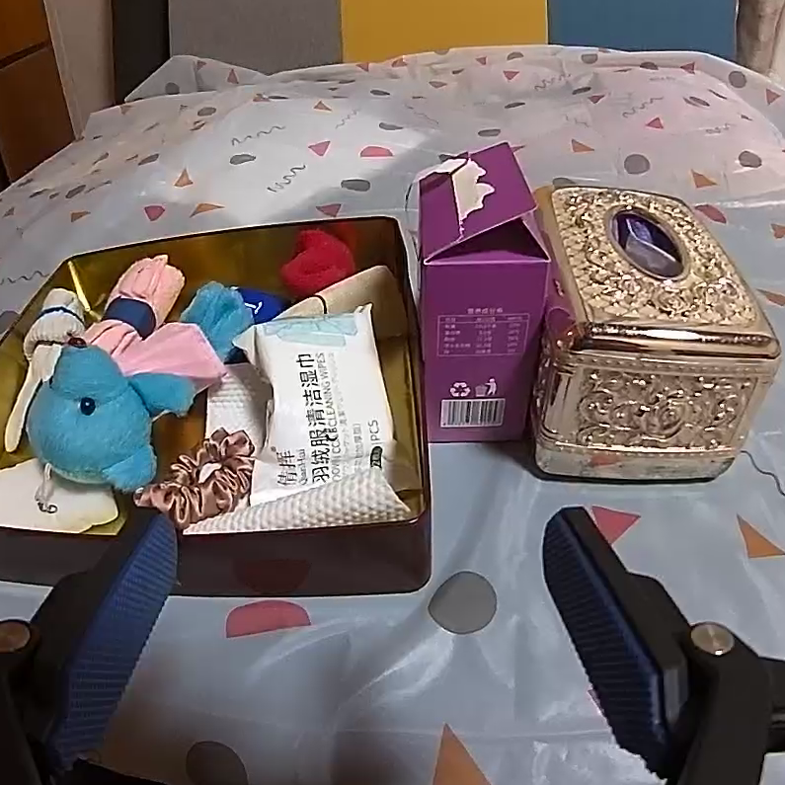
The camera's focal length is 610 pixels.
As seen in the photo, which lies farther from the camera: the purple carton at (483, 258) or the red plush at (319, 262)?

My answer is the red plush.

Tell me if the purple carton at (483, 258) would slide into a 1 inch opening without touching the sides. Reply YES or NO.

NO.

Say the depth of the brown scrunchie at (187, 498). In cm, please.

The brown scrunchie at (187, 498) sits about 27.9 centimetres away.

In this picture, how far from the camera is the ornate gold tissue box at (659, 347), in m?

It's 0.248 metres away.

